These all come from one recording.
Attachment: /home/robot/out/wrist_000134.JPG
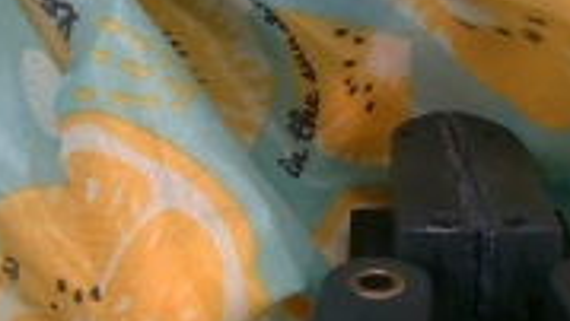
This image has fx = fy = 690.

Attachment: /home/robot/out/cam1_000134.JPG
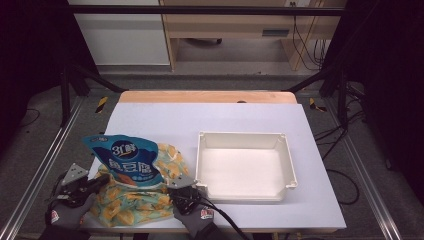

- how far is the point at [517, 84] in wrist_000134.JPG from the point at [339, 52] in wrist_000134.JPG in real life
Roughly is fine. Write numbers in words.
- Three centimetres.
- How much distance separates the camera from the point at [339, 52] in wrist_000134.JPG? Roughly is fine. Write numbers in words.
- Eleven centimetres.
